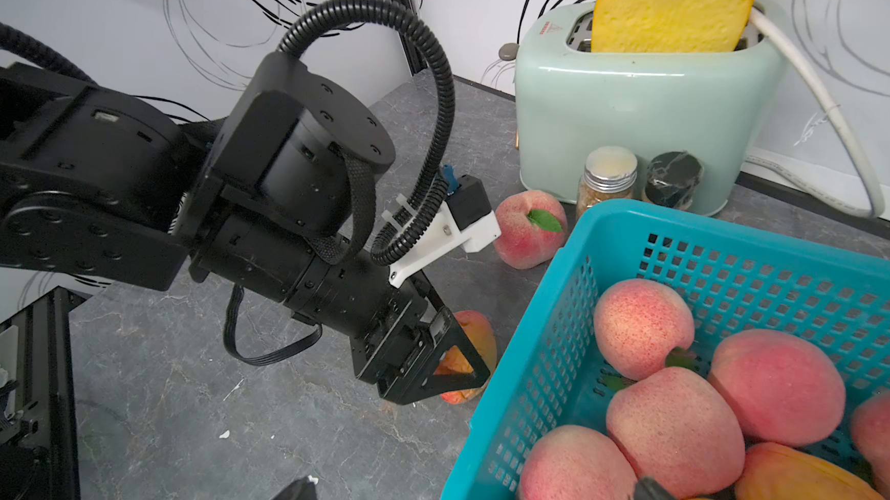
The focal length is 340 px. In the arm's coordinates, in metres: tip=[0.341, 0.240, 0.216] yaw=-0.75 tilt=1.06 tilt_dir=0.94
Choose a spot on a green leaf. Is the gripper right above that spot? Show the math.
Green leaf: at (546, 221)
Where the gripper would land: (521, 487)
Offset right in the image ≈ 0.038 m
Offset up in the image ≈ 0.206 m
Image right, in the arm's axes = (cos(yaw), sin(yaw)) = (cos(-0.75), sin(-0.75)) = (0.732, -0.682)
Image up, in the arm's axes = (-sin(yaw), cos(yaw)) = (0.682, 0.732)
Move = offset right × image right + offset up × image up = 0.038 × (0.732, -0.682) + 0.206 × (0.682, 0.732) = (0.168, 0.125) m
New position = tip + move = (0.341, 0.240) + (0.168, 0.125) = (0.509, 0.365) m
Distance to move = √(0.168² + 0.125²) = 0.209 m
Lined up (within 0.02 m)? 0.209 ≥ 0.02, so no
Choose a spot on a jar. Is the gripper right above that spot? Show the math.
Jar: at (606, 178)
Where the gripper would land: (521, 487)
Offset right in the image ≈ 0.087 m
Offset up in the image ≈ 0.203 m
Image right, in the arm's axes = (cos(yaw), sin(yaw)) = (cos(-0.75), sin(-0.75)) = (0.732, -0.682)
Image up, in the arm's axes = (-sin(yaw), cos(yaw)) = (0.682, 0.732)
Move = offset right × image right + offset up × image up = 0.087 × (0.732, -0.682) + 0.203 × (0.682, 0.732) = (0.202, 0.089) m
New position = tip + move = (0.341, 0.240) + (0.202, 0.089) = (0.543, 0.329) m
Distance to move = √(0.202² + 0.089²) = 0.221 m
Lined up (within 0.02 m)? 0.221 ≥ 0.02, so no
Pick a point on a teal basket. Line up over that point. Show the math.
Teal basket: at (528, 327)
Where the gripper would land: (521, 487)
Offset right in the image ≈ 0.014 m
Offset up in the image ≈ 0.086 m
Image right, in the arm's axes = (cos(yaw), sin(yaw)) = (cos(-0.75), sin(-0.75)) = (0.732, -0.682)
Image up, in the arm's axes = (-sin(yaw), cos(yaw)) = (0.682, 0.732)
Move = offset right × image right + offset up × image up = 0.014 × (0.732, -0.682) + 0.086 × (0.682, 0.732) = (0.069, 0.053) m
New position = tip + move = (0.341, 0.240) + (0.069, 0.053) = (0.410, 0.293) m
Distance to move = √(0.069² + 0.053²) = 0.087 m
Lined up before moving (within 0.02 m)? 0.087 ≥ 0.02, so no
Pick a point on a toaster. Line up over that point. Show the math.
Toaster: at (640, 120)
Where the gripper would land: (521, 487)
Offset right in the image ≈ 0.127 m
Offset up in the image ≈ 0.257 m
Image right, in the arm's axes = (cos(yaw), sin(yaw)) = (cos(-0.75), sin(-0.75)) = (0.732, -0.682)
Image up, in the arm's axes = (-sin(yaw), cos(yaw)) = (0.682, 0.732)
Move = offset right × image right + offset up × image up = 0.127 × (0.732, -0.682) + 0.257 × (0.682, 0.732) = (0.268, 0.102) m
New position = tip + move = (0.341, 0.240) + (0.268, 0.102) = (0.609, 0.342) m
Distance to move = √(0.268² + 0.102²) = 0.287 m
Lined up before moving (within 0.02 m)? 0.287 ≥ 0.02, so no
